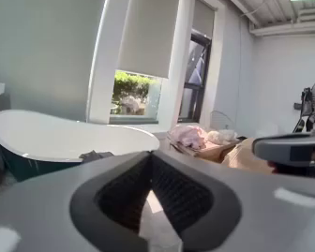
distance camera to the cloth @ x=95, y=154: 29.9 inches
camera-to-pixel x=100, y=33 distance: 41.7 inches
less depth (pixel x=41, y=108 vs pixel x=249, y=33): pixel x=41, y=108
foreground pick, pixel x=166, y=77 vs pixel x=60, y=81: pixel x=60, y=81
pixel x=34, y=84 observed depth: 39.3 inches
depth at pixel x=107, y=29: 41.0 inches
